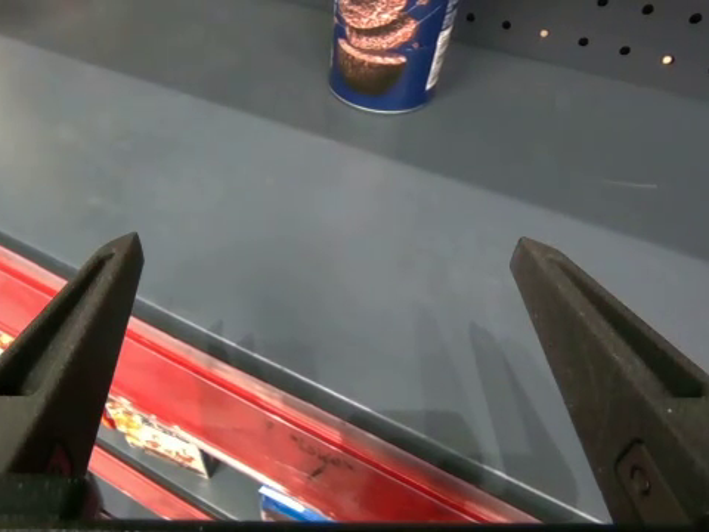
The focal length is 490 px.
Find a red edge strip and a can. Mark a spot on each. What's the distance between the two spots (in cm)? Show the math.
Red edge strip: at (293, 445), depth ≈ 17.7 cm
Can: at (392, 31), depth ≈ 25.6 cm
Gap across the image ≈ 19.6 cm
Depth gap = 25.6 - 17.7 = 7.9 cm
Distance = √(gap across the image² + depth gap²) = √(19.6² + 7.9²) = 21.1 cm
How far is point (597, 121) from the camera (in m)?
0.292
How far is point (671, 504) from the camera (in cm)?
6.9
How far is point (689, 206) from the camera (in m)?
0.254
